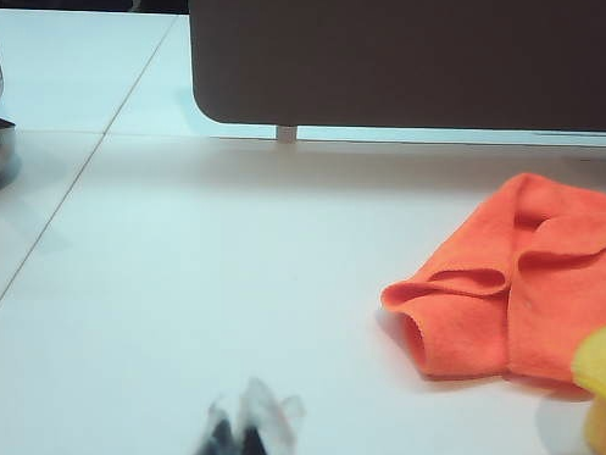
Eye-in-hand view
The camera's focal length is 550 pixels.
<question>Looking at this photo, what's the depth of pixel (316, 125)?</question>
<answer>I'd say 61.1 cm.</answer>
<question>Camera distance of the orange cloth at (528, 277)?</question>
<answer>Depth: 37.7 cm.</answer>
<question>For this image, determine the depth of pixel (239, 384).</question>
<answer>It's 30.8 cm away.</answer>
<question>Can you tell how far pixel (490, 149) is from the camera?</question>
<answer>I'd estimate 63.6 cm.</answer>
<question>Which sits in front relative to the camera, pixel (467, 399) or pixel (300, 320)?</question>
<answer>I'd say pixel (467, 399).</answer>
